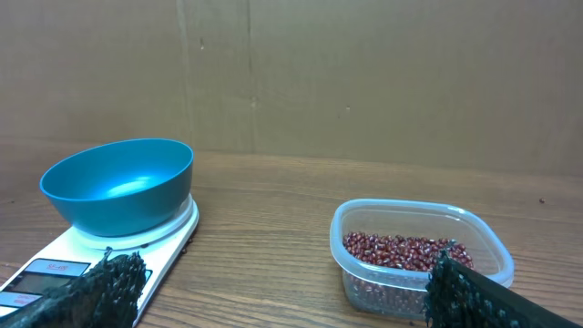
**Question:** Is the blue bowl located at [116, 188] more than 200 millimetres from the gripper's fingertips in a straight line? Reply YES or NO.
**Answer:** YES

**Question:** which way should the gripper go, right or left, to give the white scale located at [74, 253] more room?
**Answer:** right

**Question:** To get to the white scale located at [74, 253], what vertical direction in the photo does the blue bowl located at [116, 188] need to move in?
**Answer:** down

**Question:** Does forward motion of 400 millimetres put the gripper's fingertips on the far side of the point level with the white scale located at [74, 253]? Reply YES or NO.
**Answer:** YES

